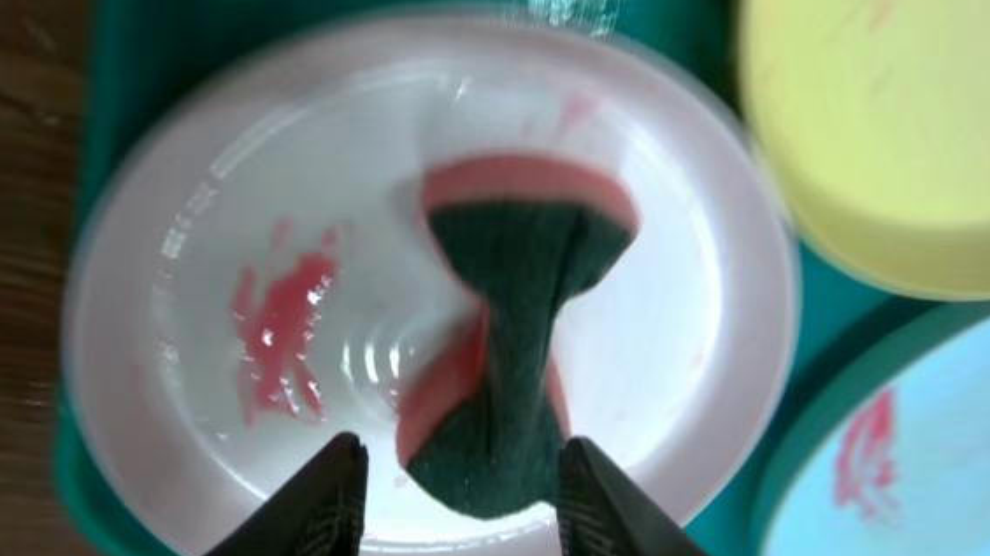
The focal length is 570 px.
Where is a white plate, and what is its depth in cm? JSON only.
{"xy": [251, 172], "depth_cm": 13.5}
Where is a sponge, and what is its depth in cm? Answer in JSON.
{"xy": [504, 348], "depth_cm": 13.3}
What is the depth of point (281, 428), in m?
0.171
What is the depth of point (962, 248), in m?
0.166
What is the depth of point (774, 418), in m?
0.196
